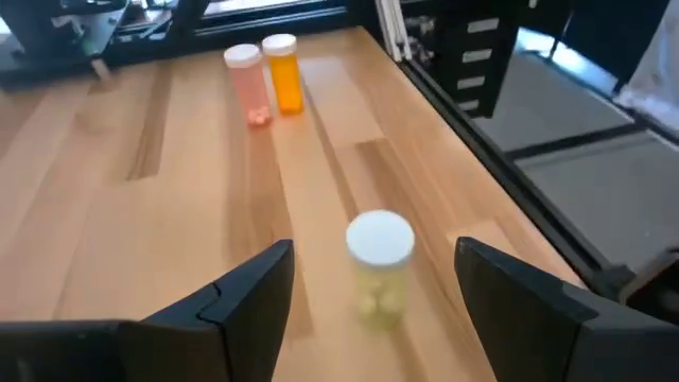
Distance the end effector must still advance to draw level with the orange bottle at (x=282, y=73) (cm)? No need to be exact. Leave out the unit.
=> 20
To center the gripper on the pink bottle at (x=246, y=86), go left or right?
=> left
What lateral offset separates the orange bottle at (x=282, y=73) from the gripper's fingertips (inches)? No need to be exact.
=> 2 to the left
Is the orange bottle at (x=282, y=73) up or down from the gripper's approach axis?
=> up
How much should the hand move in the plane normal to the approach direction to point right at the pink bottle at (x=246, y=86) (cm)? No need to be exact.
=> 9 to the left / 4 up
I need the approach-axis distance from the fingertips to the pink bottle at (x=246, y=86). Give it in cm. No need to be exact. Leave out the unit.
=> 19
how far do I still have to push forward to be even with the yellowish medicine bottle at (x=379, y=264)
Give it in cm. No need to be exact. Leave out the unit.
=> 1
